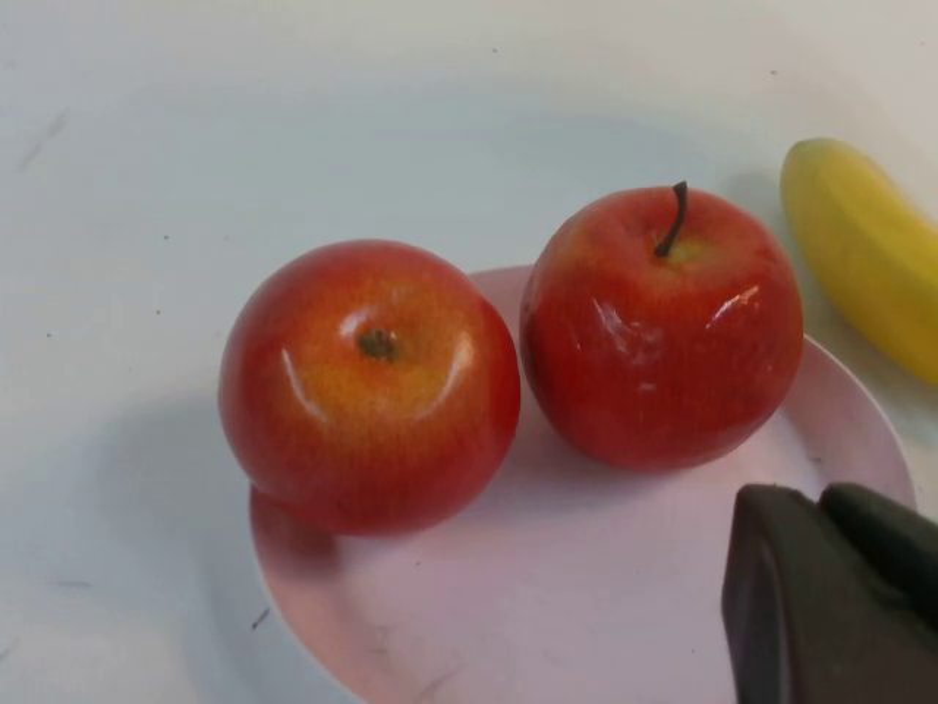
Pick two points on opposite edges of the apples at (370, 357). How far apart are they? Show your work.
True size ≈ 6.1 cm
Opposite edges: (370, 241), (370, 534)
Apparent size = 534 − 241 = 293 px
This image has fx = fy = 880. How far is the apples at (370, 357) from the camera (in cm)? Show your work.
Distance from the camera = focal length × true size ÷ apparent size = 880 × 6.1 ÷ 293 = 18.3 cm
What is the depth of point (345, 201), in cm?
29.8
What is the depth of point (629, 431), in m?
0.20
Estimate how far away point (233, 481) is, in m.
0.23
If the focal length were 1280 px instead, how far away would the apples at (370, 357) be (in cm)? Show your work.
Distance from the camera = focal length × true size ÷ apparent size = 1280 × 6.1 ÷ 293 = 26.6 cm
